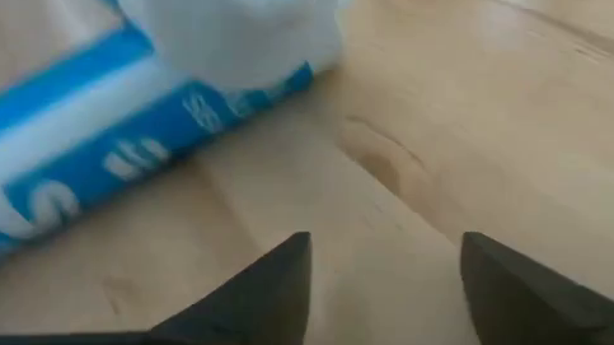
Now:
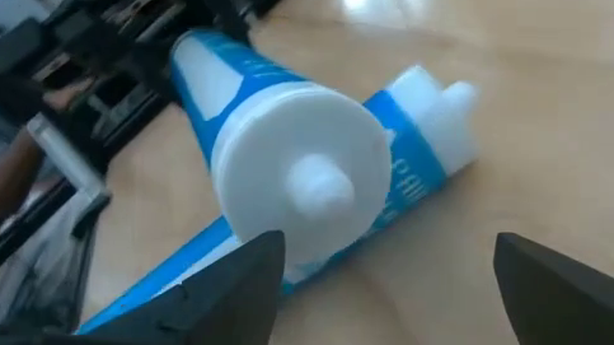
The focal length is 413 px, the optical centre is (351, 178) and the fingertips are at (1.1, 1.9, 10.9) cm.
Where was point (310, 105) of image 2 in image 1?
out of view
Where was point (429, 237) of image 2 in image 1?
[280, 140]
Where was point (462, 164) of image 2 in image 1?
[326, 67]
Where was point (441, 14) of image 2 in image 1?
out of view
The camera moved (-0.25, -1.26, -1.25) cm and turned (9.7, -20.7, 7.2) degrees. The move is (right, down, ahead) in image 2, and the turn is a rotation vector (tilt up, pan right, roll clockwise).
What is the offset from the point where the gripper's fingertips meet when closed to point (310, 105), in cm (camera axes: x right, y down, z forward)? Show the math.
In image 1: out of view, so can't triangulate
Depth by eye ≈ 10.4 cm
Right of the camera = (x − centre x) × depth / focal length = (310 − 351) × 10.4 / 413 = -1.0 cm
Down from the camera = (y − centre y) × depth / focal length = (105 − 178) × 10.4 / 413 = -1.8 cm
From the fingertips = (right, down, depth) − fingertips = (-1.0, -1.8, 10.4) − (1.1, 1.9, 10.9) = (-2.1, -3.7, -0.5) cm
Between the fingers? no
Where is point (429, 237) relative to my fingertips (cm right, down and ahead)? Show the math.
In image 1: (280, 140)
Lens distortion: small
Corrected for the turn = (280, 140) rotated by (-9.7, 20.7, -7.2) degrees = (431, 210)
Disparity in y = 210 − 237 = -27 px
Pixels from centre = 210 − 178 = 32 px
Depth = (focal length × move down − pixels from centre × move ahead) / disparity = (413 × (-1.26) − 32 × (-1.25)) / (-27) = (-520.38 − (-40)) / (-27) = -480.38 / (-27) = 17.8 cm
Right of the camera = (x − centre x) × depth / focal length = (429 − 351) × 17.8 / 413 = 3.4 cm
Down from the camera = (y − centre y) × depth / focal length = (237 − 178) × 17.8 / 413 = 2.5 cm
From the fingertips = (right, down, depth) − fingertips = (3.4, 2.5, 17.8) − (1.1, 1.9, 10.9) = (2.3, 0.6, 6.9) cm
Between the fingers? no
